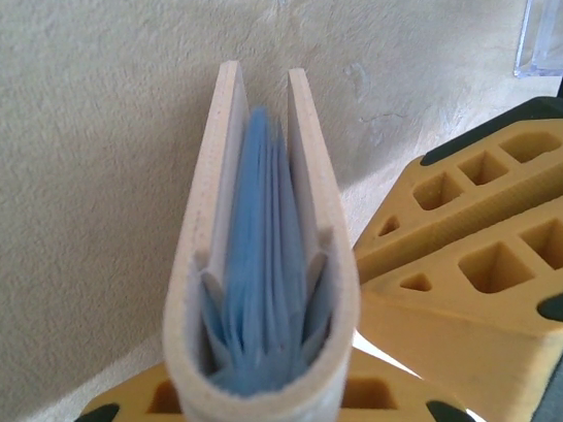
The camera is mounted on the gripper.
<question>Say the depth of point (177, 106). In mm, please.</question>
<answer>About 84 mm from the camera.</answer>
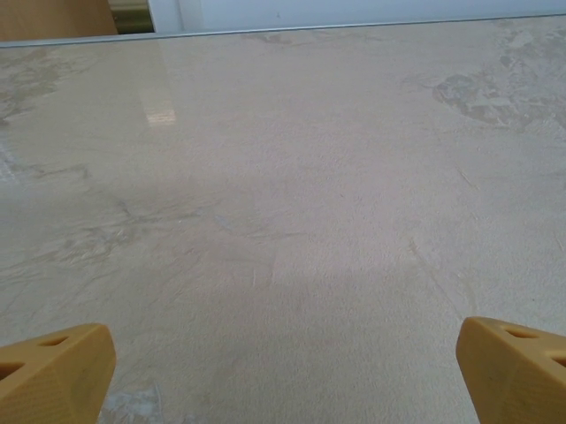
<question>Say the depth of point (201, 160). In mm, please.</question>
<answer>About 242 mm from the camera.</answer>
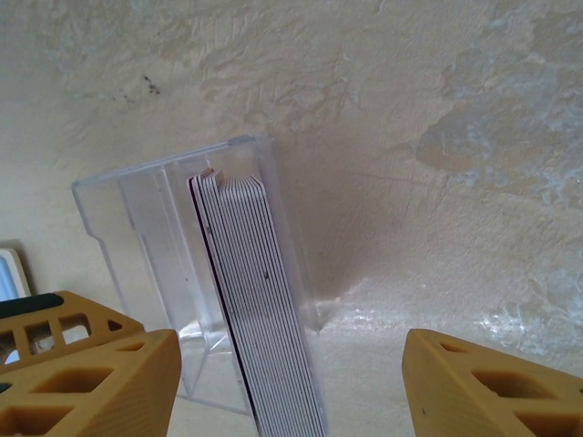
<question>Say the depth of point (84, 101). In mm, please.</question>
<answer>About 196 mm from the camera.</answer>
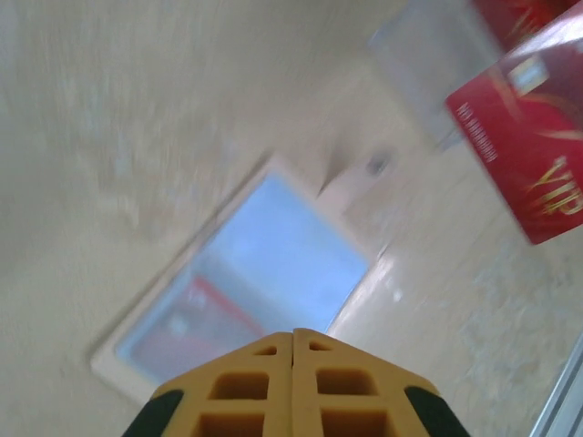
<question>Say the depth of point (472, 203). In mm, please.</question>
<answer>About 297 mm from the camera.</answer>
